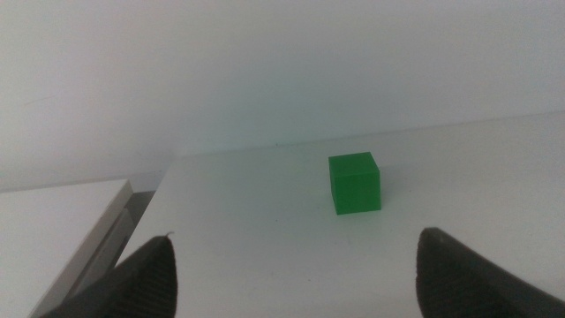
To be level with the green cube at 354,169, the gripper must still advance twelve inches.
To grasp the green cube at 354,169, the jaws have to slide right.
